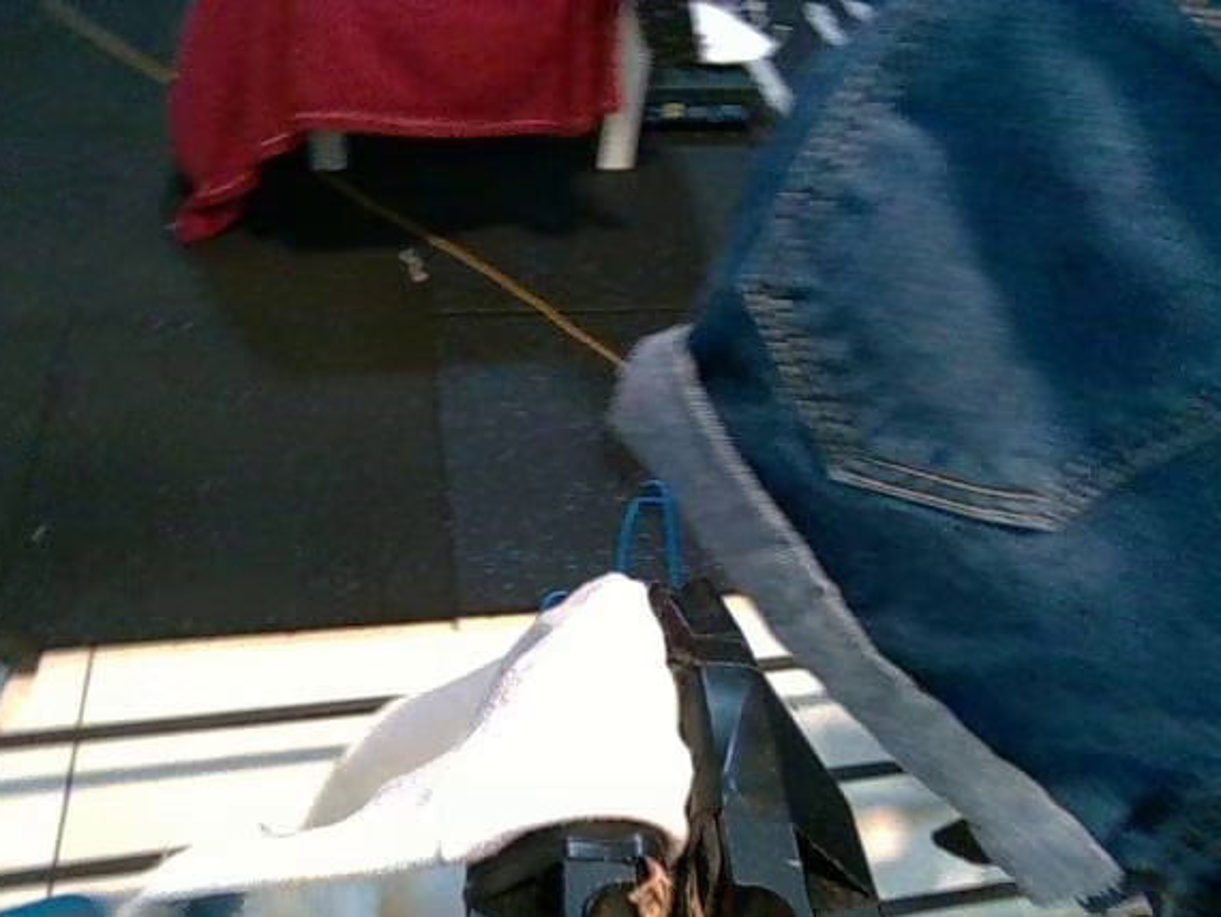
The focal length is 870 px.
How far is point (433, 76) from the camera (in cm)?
105.1
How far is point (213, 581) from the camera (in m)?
0.917
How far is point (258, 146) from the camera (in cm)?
112.0
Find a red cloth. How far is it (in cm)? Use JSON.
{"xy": [270, 69], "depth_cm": 104.3}
